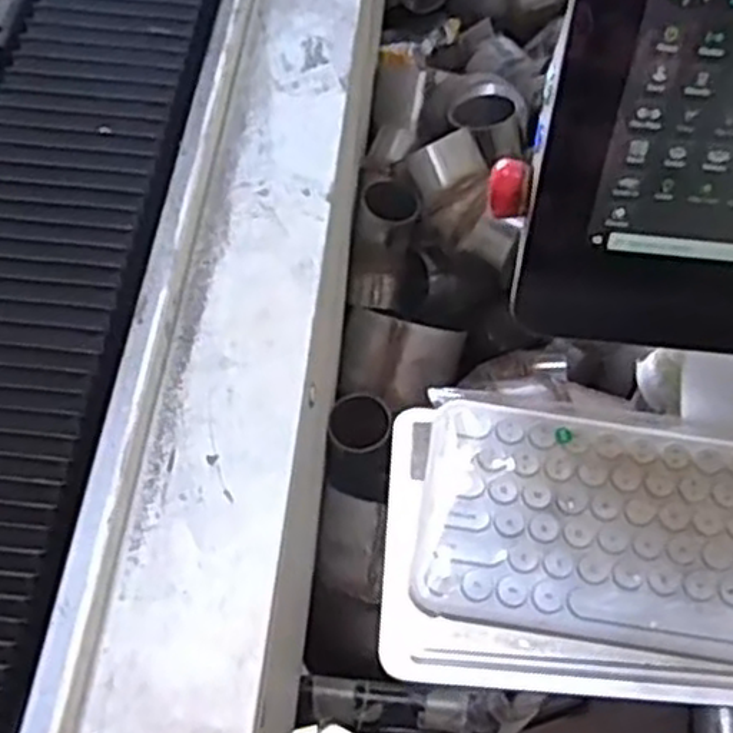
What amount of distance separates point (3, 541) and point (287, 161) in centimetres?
59.2

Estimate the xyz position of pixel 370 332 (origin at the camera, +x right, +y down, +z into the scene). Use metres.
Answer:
(0.006, -0.051, 1.677)

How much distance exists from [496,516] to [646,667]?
4.42 inches

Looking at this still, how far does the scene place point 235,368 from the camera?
1011 millimetres

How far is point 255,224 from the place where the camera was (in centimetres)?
114.0

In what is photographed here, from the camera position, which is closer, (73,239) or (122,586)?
(122,586)

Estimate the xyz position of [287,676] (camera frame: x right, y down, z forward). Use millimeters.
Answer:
(-118, 462, 1366)

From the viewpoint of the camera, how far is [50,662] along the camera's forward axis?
83.5 centimetres

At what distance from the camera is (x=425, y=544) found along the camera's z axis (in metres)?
0.510

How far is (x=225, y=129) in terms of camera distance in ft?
4.108

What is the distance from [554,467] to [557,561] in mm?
57

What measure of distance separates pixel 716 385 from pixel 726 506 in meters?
0.084

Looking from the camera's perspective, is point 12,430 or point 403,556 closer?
point 403,556

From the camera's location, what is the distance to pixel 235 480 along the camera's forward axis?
926mm

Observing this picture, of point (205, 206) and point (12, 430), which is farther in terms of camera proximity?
point (205, 206)

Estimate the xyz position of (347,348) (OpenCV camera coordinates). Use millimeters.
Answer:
(-34, -25, 1718)

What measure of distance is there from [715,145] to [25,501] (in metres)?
0.677

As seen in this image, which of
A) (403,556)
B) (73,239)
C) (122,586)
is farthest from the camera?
(73,239)

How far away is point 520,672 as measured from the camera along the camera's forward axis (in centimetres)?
48.1

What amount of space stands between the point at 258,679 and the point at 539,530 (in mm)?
389

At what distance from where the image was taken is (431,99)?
6.847 ft

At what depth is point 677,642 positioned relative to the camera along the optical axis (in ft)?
1.597

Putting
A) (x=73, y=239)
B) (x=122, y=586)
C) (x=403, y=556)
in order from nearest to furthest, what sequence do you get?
1. (x=403, y=556)
2. (x=122, y=586)
3. (x=73, y=239)
